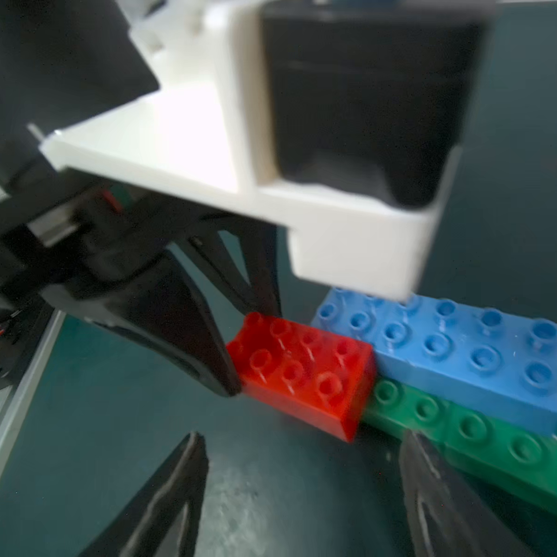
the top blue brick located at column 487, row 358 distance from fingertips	8 cm
